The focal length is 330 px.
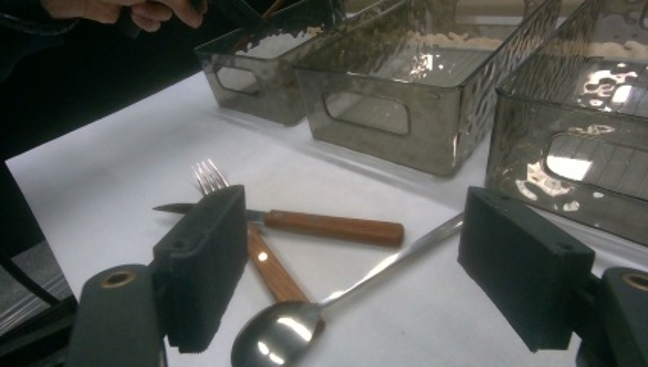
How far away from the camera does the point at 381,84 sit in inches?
9.47

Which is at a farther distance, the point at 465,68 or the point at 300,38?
the point at 300,38

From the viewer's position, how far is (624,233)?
7.31 inches

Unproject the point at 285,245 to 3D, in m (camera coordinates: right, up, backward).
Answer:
(-0.028, -0.044, -0.238)

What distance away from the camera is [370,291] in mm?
199

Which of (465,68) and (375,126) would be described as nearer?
(375,126)

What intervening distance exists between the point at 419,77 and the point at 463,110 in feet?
0.626

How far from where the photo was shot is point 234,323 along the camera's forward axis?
7.84 inches

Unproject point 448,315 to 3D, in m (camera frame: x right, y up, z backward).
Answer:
(0.067, -0.071, -0.178)

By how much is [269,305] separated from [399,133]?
0.156m

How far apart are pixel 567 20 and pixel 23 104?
1.083 metres

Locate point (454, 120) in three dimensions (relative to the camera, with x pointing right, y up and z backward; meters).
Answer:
(0.089, 0.043, -0.225)

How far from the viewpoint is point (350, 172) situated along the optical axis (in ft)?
0.943

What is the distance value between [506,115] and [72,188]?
1.353 ft

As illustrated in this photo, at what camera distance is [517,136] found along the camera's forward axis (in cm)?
19.6

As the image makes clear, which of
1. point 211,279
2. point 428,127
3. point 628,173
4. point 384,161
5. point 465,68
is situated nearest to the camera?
point 211,279

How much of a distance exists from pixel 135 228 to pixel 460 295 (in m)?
0.259

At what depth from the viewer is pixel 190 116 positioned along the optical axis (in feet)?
1.443

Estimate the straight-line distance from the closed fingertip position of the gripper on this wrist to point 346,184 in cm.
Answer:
16.5

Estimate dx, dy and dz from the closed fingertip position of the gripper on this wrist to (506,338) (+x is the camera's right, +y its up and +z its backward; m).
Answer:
(0.082, -0.071, -0.051)

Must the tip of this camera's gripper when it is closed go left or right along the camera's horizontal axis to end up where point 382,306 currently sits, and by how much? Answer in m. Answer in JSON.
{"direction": "right", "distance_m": 0.025}

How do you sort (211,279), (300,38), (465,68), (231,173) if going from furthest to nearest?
(300,38), (465,68), (231,173), (211,279)

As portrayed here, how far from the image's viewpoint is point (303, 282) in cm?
21.2

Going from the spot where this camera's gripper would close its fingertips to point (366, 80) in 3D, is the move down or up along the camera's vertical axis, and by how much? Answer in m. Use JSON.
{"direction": "up", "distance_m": 0.083}

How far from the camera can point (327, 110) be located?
29.9 cm

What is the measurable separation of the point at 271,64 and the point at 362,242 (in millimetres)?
198

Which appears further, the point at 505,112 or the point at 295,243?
the point at 295,243
